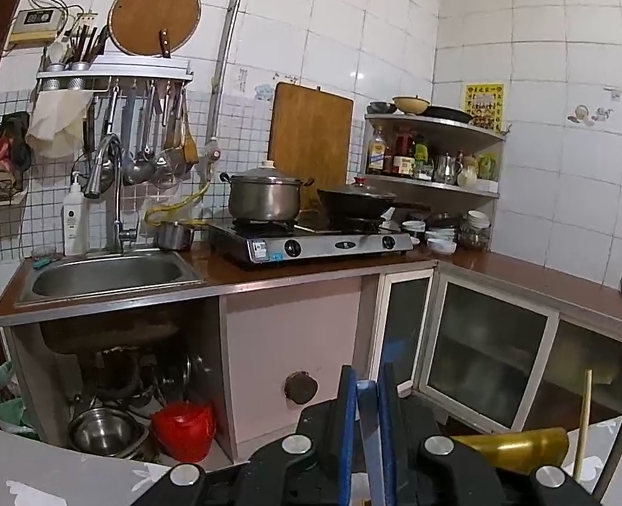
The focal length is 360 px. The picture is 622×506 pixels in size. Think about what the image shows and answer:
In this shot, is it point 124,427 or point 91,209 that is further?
point 91,209

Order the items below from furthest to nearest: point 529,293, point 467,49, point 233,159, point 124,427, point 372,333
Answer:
point 467,49 > point 233,159 > point 372,333 > point 529,293 > point 124,427

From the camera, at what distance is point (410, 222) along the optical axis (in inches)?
75.39

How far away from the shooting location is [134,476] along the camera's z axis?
10.84 inches

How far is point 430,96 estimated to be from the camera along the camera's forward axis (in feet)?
6.67

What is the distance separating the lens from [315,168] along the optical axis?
165.0 centimetres

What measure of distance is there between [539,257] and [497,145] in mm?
645

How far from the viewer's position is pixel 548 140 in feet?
4.80

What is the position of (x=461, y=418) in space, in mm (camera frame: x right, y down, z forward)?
(633, 707, 1328)

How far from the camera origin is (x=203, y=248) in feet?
4.19

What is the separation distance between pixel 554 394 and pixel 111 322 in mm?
1460

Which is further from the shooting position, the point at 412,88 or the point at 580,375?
the point at 412,88

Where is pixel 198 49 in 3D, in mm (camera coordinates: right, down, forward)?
(-475, -809, 1224)

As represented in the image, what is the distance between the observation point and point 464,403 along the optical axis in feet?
4.45

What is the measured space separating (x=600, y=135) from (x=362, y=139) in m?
1.22

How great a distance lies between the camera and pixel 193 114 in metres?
1.29

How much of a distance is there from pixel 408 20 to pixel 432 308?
5.558 feet

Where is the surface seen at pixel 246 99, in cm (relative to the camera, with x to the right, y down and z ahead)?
(-28.4, -64.2, 140.6)

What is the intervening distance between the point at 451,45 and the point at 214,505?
243.6cm

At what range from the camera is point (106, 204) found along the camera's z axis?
1.17 m

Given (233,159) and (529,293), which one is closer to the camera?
(529,293)

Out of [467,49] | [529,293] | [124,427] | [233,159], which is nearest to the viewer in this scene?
[124,427]

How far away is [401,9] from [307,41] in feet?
2.44
